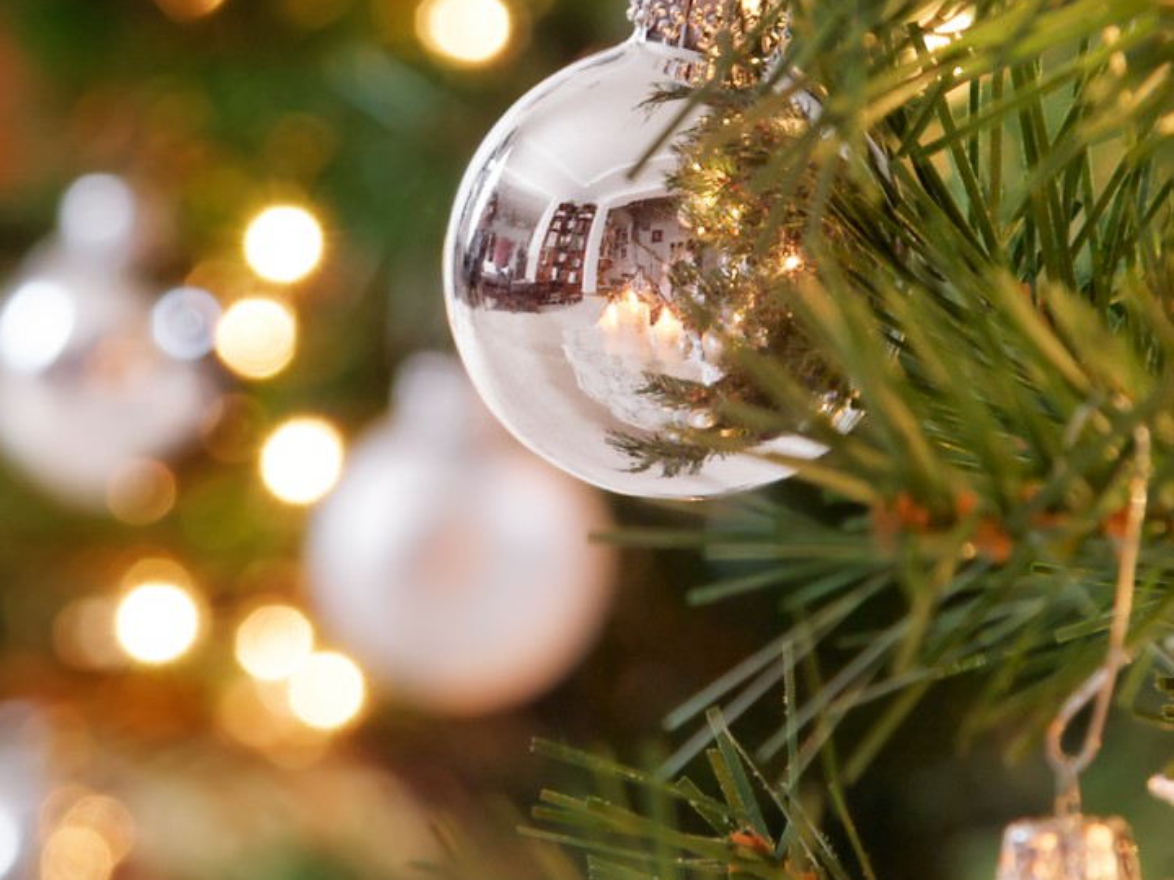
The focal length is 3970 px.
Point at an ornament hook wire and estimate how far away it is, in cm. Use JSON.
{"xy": [1114, 654], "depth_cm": 45.5}
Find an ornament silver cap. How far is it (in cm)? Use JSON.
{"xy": [705, 13], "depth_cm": 51.5}
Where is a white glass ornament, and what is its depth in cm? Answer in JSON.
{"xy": [600, 242], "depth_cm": 50.3}
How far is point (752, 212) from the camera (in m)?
0.503
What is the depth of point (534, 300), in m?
0.507
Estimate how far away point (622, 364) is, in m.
0.504
